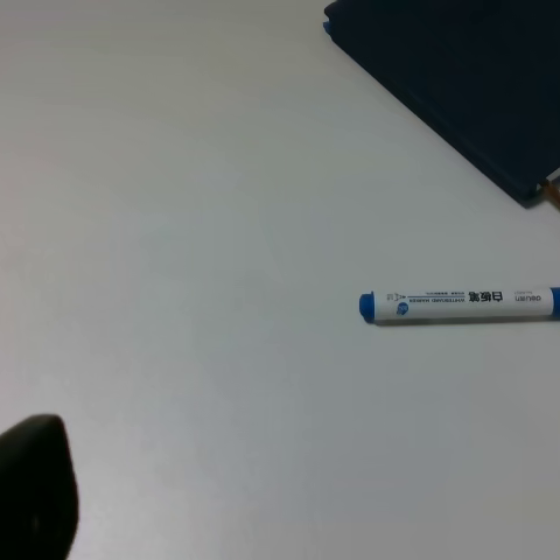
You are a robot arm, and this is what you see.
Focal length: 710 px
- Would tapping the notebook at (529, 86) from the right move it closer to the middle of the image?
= yes
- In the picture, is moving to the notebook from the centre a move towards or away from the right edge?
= towards
